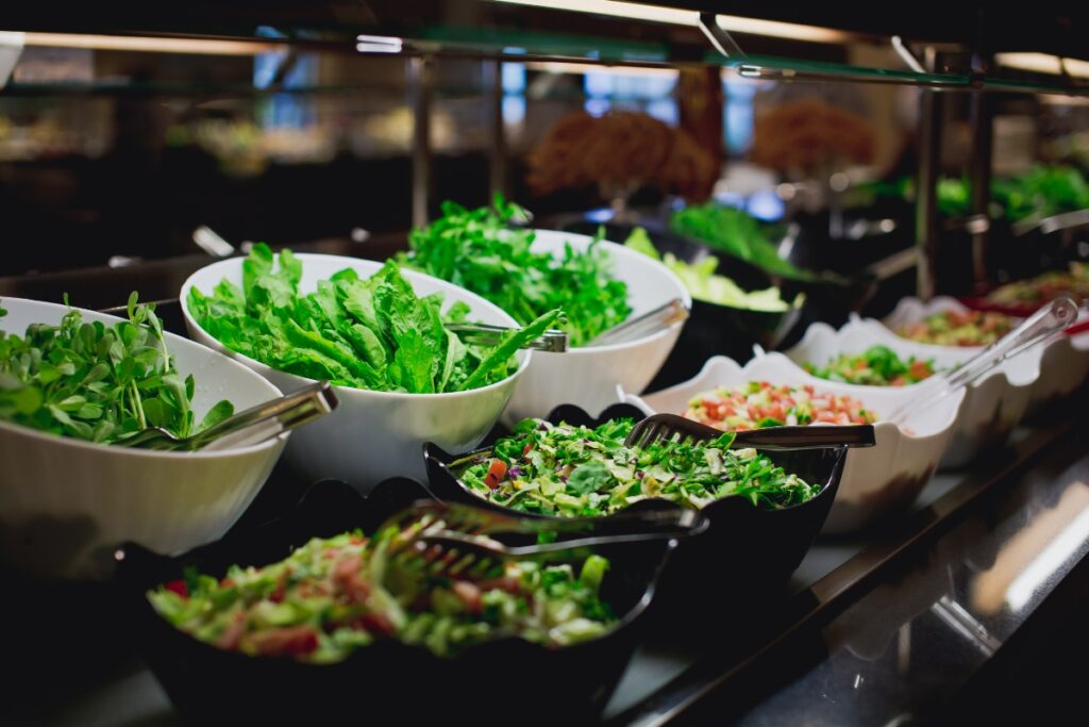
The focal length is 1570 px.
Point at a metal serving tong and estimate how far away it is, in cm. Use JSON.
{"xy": [480, 551], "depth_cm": 100.2}
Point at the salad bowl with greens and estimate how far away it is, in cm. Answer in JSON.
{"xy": [653, 480], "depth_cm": 116.3}
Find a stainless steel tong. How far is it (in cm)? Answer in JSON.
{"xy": [498, 332], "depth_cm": 132.1}
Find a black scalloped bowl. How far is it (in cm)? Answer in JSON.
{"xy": [731, 532], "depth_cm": 112.0}
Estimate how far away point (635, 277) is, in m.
1.648
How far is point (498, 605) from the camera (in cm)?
98.3
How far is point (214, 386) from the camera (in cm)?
118.9
